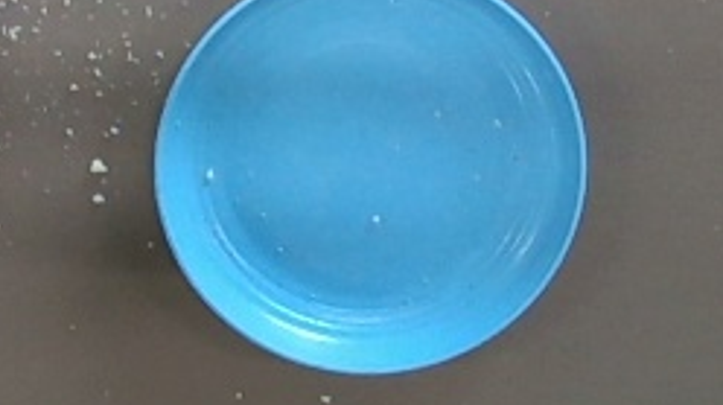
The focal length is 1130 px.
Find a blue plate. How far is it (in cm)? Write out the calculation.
Position in the image: (371, 164)
Edges: (155, 166), (584, 166)
Size in the image = 584 − 155 = 429 px
Physical size ≈ 19.8 cm
Depth = focal length × physical size / size in the image = 1130 × 19.8 / 429 = 52.2 cm
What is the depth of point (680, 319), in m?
0.551
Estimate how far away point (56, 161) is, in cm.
55.1
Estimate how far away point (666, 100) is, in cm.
53.4
